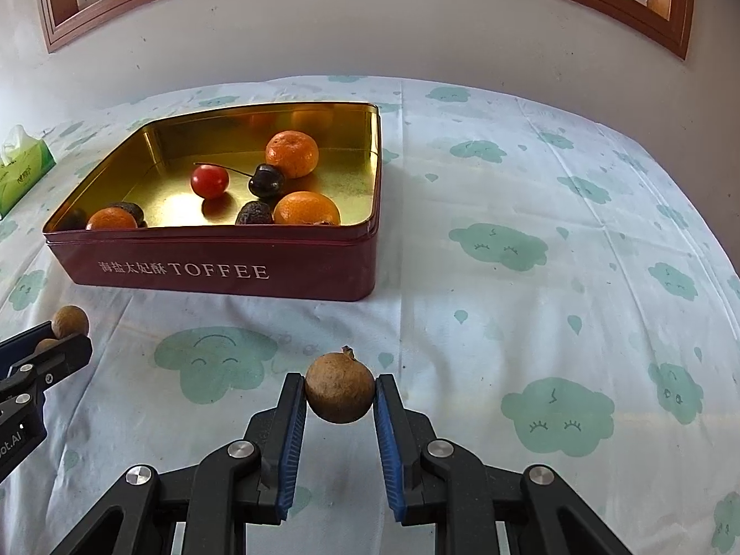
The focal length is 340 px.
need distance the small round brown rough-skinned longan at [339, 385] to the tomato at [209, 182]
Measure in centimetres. 20.2 cm
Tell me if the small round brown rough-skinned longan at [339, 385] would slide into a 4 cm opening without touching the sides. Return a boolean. True
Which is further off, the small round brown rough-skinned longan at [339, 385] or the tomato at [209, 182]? The tomato
